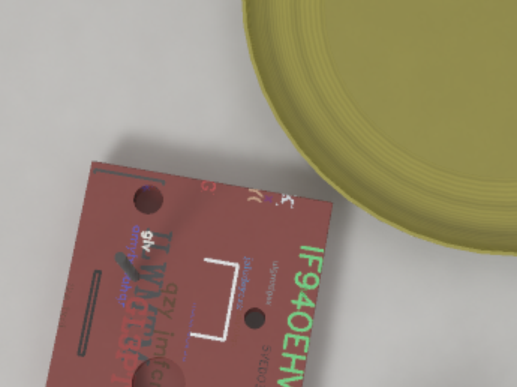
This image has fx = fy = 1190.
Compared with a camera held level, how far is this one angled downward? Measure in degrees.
79

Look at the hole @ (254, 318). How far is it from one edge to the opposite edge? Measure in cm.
1.0

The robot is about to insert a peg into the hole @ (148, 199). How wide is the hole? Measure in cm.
1.3

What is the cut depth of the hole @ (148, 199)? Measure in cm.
1.0

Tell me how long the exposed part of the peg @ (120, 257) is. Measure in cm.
6.0

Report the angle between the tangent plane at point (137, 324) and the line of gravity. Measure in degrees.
90

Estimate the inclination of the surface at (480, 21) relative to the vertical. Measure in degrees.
90

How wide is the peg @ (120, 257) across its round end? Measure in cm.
0.5

